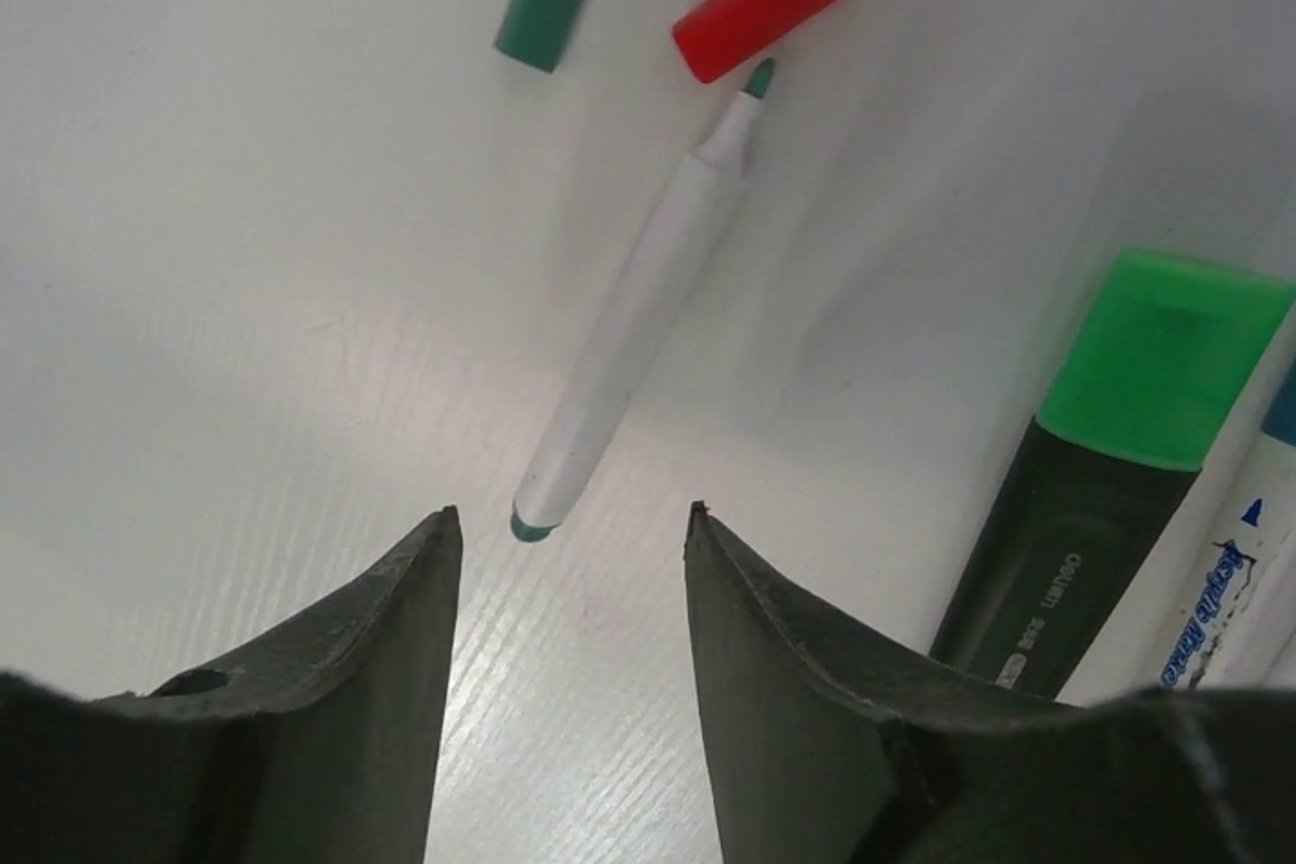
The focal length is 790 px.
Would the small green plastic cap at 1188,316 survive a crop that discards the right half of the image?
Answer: no
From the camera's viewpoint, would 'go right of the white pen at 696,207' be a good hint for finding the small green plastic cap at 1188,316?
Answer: yes
